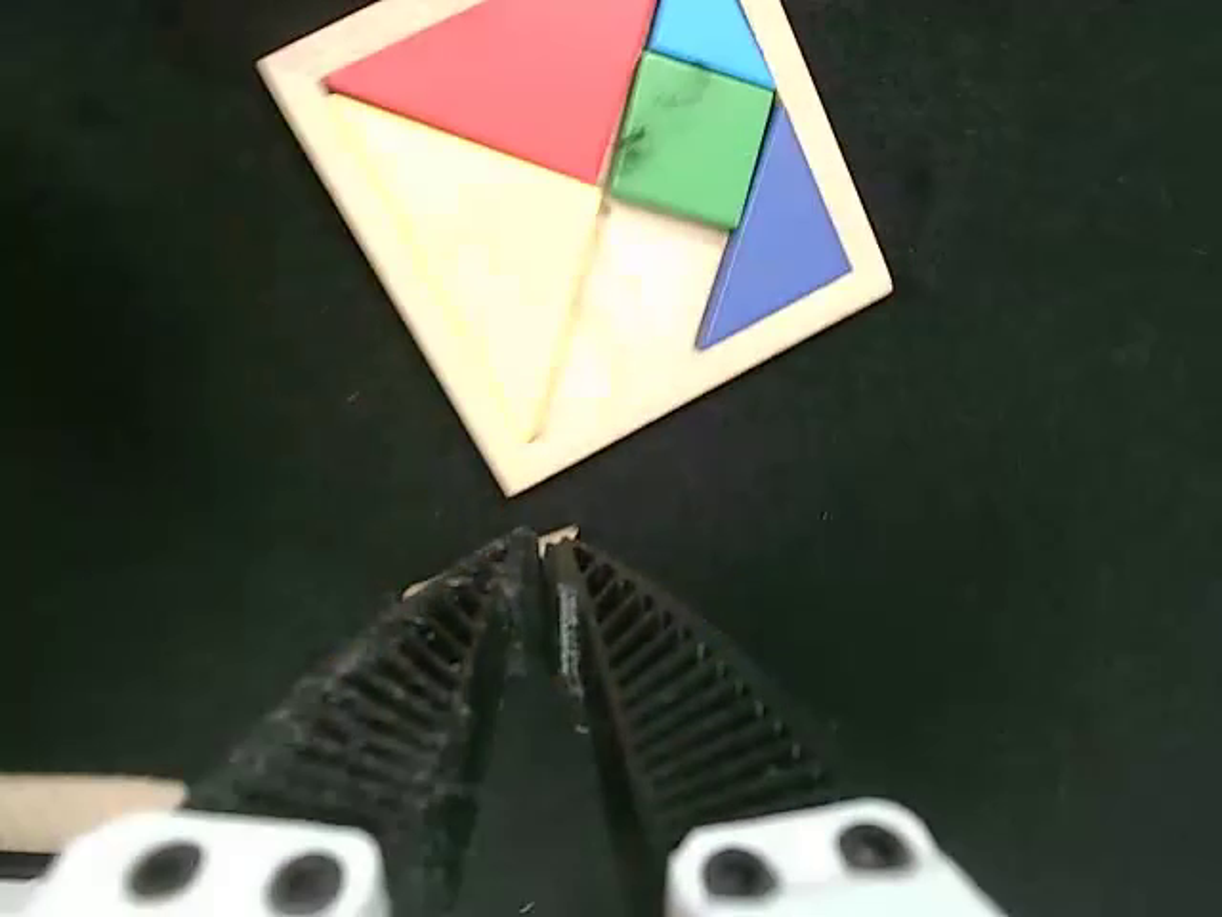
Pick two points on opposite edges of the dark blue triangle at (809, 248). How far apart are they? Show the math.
Real size ≈ 3.3 cm
Opposite edges: (741, 226), (848, 262)
Apparent size = sqrt((848 - 741)^2 + (262 - 226)^2) = 113 px
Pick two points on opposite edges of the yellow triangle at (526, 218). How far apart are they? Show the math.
Real size ≈ 4.9 cm
Opposite edges: (423, 271), (590, 186)
Apparent size = sqrt((590 - 423)^2 + (271 - 186)^2) = 187 px
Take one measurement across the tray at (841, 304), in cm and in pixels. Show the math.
Real size ≈ 12.8 cm
Opposite edges: (381, 281), (801, 54)
Apparent size = sqrt((801 - 381)^2 + (281 - 54)^2) = 477 px
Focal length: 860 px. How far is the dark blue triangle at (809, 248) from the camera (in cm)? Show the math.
Depth = focal length * real size / apparent size = 860 * 3.3 / 113 = 25.1 cm
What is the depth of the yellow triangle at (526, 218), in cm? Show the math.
Depth = focal length * real size / apparent size = 860 * 4.9 / 187 = 22.5 cm
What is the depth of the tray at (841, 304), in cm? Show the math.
Depth = focal length * real size / apparent size = 860 * 12.8 / 477 = 23.1 cm
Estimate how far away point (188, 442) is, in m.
0.22
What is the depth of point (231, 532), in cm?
22.7
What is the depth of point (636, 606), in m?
0.12
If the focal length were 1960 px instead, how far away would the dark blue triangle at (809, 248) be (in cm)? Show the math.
Depth = focal length * real size / apparent size = 1960 * 3.3 / 113 = 57.2 cm
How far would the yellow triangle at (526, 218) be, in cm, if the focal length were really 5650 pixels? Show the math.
Depth = focal length * real size / apparent size = 5650 * 4.9 / 187 = 148.0 cm
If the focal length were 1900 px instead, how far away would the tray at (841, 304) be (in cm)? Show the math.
Depth = focal length * real size / apparent size = 1900 * 12.8 / 477 = 51.0 cm
